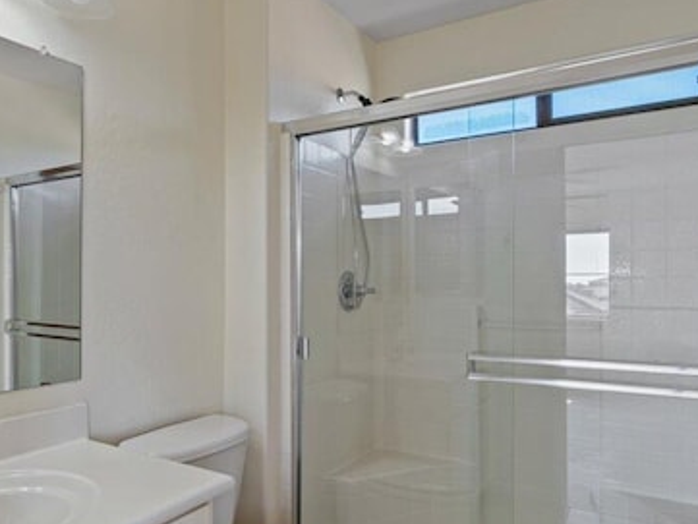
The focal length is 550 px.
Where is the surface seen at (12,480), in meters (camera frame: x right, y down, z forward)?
(-0.75, 0.49, 1.10)

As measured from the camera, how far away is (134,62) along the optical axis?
1.68 metres

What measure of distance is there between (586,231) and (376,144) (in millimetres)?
878

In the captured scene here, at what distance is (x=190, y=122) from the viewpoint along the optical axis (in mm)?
1918

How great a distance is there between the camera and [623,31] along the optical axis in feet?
7.82

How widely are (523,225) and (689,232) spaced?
527 millimetres

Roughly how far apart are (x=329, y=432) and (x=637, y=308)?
4.10 feet

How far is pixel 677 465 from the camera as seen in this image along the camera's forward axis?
2.19 meters

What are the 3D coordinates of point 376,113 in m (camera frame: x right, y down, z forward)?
(0.08, -0.54, 2.07)

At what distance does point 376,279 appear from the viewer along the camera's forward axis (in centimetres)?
244

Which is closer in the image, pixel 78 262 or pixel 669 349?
pixel 78 262

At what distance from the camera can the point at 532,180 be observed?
230cm

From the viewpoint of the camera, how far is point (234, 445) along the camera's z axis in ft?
5.73

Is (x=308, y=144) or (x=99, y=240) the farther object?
(x=308, y=144)

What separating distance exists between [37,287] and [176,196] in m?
0.60

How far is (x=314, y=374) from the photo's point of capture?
7.17ft

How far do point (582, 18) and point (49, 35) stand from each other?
2064 millimetres

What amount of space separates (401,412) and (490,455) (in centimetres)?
39

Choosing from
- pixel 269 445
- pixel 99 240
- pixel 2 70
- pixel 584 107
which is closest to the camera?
pixel 2 70

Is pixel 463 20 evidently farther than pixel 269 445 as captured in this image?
Yes

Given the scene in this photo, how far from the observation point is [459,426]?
2.33 m

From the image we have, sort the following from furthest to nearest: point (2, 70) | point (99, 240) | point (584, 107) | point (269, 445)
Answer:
point (584, 107)
point (269, 445)
point (99, 240)
point (2, 70)

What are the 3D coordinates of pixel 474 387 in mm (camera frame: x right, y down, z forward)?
(484, 510, 2311)
